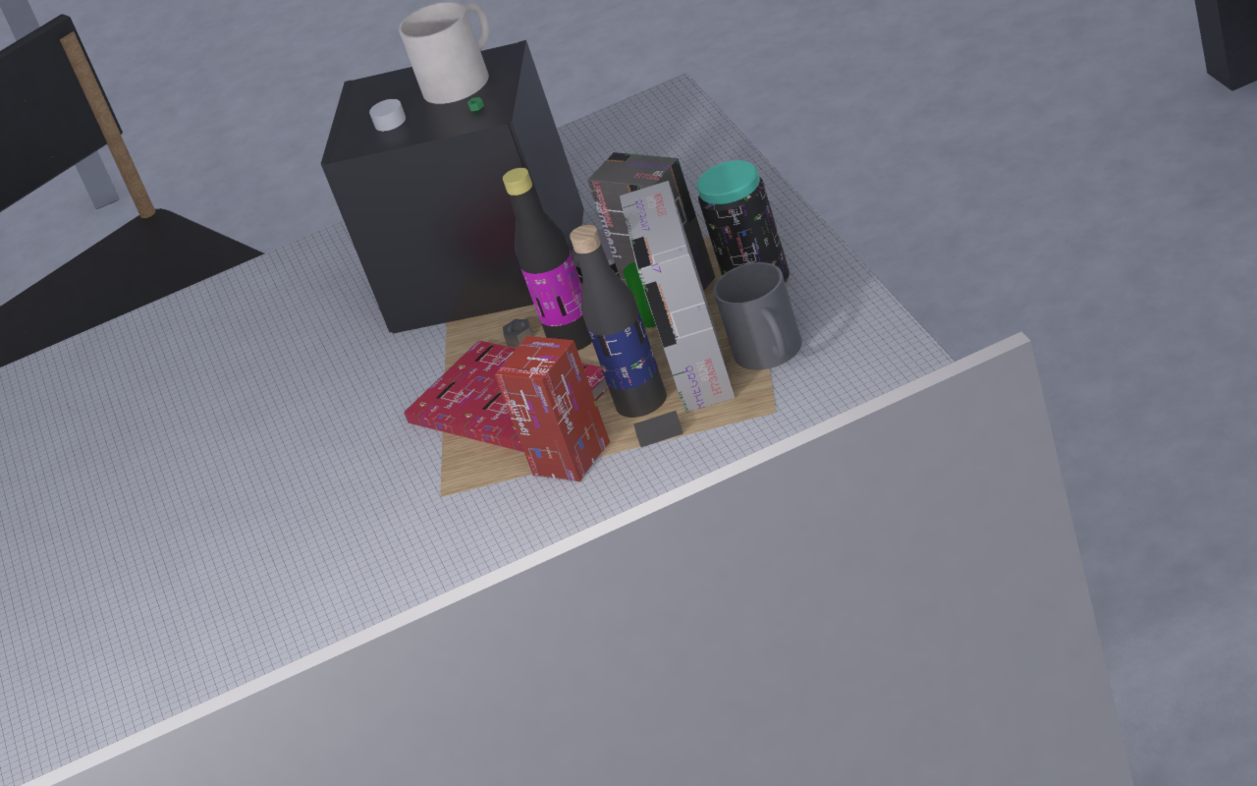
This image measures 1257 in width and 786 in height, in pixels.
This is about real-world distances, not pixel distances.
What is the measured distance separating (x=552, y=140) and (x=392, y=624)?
900 millimetres

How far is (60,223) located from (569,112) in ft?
3.794

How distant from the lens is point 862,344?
2.844m

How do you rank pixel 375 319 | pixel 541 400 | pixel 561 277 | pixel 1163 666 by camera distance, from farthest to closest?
pixel 1163 666 > pixel 375 319 > pixel 561 277 > pixel 541 400

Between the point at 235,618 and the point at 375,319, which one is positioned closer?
the point at 235,618

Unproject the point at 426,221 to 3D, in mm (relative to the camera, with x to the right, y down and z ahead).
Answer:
(-240, -204, 3037)

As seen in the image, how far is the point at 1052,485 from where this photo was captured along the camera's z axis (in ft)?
8.565

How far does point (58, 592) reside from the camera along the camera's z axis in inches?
113.89

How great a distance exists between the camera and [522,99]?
9.945 ft

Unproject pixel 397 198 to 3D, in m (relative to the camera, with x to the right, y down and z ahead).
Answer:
(-0.274, -0.230, 3.021)

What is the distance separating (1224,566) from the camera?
3657mm

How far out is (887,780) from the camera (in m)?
2.732

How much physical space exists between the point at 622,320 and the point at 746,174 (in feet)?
0.840

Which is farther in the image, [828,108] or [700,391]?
[828,108]

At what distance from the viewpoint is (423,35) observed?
306.4 centimetres

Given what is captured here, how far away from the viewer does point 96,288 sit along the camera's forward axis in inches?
168.52

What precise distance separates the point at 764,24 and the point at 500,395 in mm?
2601
